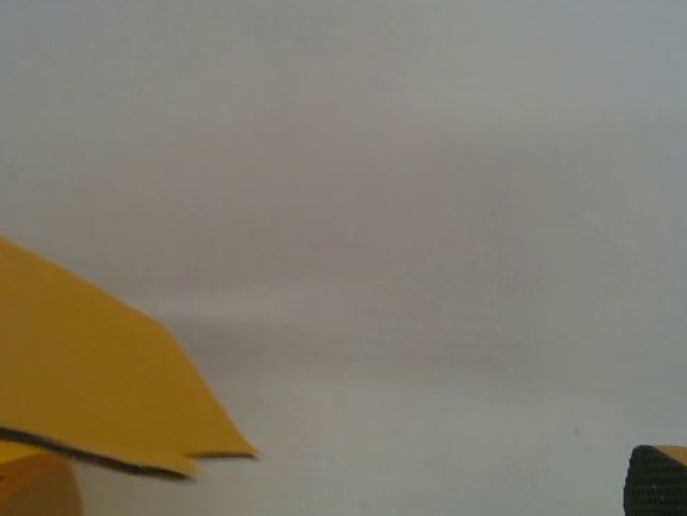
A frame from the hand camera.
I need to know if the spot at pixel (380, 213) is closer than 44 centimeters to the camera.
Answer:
yes
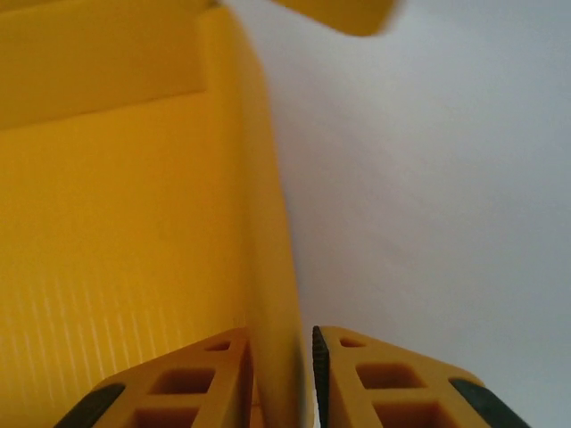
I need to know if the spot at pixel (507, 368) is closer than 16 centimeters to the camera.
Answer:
yes
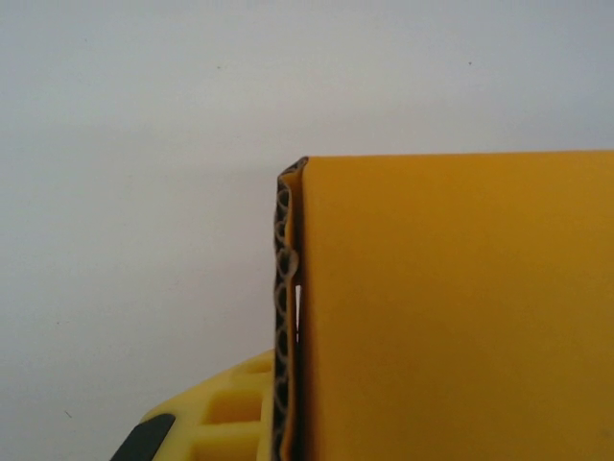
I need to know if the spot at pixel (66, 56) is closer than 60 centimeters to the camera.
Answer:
yes
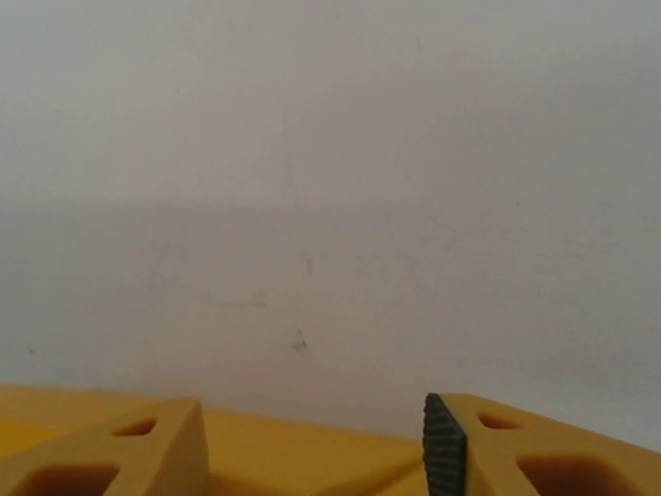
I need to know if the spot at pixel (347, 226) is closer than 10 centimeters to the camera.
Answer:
no
